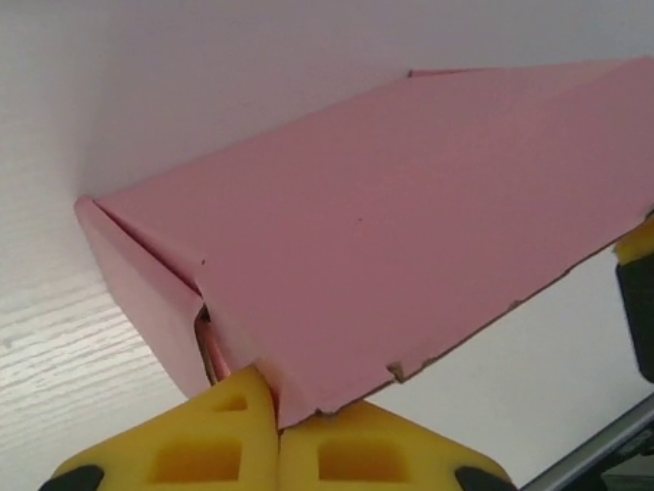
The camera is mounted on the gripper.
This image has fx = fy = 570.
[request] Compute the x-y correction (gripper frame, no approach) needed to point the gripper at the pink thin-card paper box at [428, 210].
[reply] right by 0.026 m, up by 0.022 m
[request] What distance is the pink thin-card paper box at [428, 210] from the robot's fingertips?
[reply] 0.044 m
